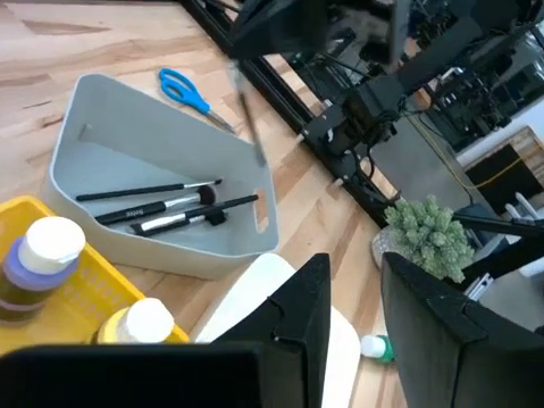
Explaining to a person looking back at the camera: is the purple bottle at (38, 266) on their right or left relative to the yellow bottle at (139, 324)?
Right.
Suppose the purple bottle at (38, 266) gets nudged to the right in the picture; would it end up more centred?
Yes.
If someone accidentally deleted half the image and the yellow bottle at (139, 324) survived, which half went, left or right?
Right.
